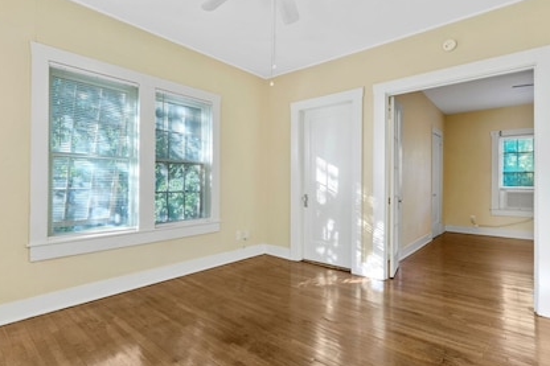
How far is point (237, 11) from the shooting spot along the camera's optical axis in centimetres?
286

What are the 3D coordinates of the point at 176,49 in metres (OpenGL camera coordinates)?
(-1.21, 1.61, -3.47)

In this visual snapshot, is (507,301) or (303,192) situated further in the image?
(303,192)

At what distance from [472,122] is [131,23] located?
717 centimetres

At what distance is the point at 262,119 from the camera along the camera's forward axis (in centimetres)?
477

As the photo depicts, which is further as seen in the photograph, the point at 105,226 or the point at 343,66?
the point at 343,66

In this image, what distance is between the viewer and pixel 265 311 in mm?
2706

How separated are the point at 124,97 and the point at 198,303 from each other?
7.30 feet

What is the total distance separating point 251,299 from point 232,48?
2923 mm

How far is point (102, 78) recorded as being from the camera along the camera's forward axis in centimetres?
277

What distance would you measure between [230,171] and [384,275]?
2.29 meters

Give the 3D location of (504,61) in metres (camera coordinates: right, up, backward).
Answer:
(2.05, 1.12, -3.07)

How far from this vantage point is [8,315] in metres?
2.16

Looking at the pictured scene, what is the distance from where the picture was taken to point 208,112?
3930 mm

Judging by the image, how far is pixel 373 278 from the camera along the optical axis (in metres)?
3.75

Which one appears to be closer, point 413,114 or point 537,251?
point 537,251

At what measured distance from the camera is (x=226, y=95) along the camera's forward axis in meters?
4.14

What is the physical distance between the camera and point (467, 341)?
2.38 metres

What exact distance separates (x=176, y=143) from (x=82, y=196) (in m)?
1.25

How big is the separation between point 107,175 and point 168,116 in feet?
3.39

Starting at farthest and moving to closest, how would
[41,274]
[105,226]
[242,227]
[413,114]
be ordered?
1. [413,114]
2. [242,227]
3. [105,226]
4. [41,274]

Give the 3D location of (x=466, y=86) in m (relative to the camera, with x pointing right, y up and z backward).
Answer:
(2.94, 1.54, -5.22)

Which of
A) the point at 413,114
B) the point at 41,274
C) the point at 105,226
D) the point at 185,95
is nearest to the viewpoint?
the point at 41,274
